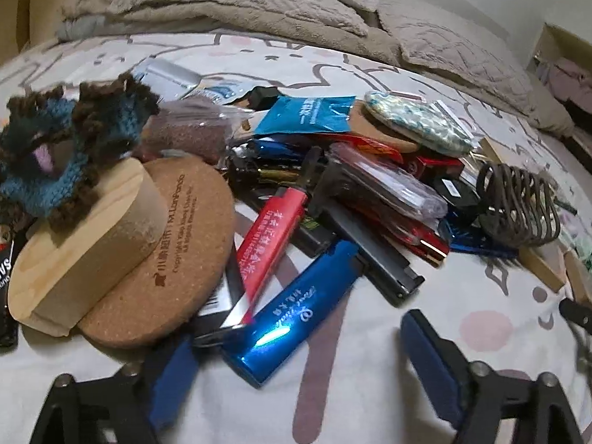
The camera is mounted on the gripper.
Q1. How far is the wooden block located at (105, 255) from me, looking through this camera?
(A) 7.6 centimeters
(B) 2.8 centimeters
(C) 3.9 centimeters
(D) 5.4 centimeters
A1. A

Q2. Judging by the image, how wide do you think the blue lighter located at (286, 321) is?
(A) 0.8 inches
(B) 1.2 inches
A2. A

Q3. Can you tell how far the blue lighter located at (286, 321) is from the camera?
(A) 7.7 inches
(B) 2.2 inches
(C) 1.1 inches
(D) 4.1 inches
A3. D

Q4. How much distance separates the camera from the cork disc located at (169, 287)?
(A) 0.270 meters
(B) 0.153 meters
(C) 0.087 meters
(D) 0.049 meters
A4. C

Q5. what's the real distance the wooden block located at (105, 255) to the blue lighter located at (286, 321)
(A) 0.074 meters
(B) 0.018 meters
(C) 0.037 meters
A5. A

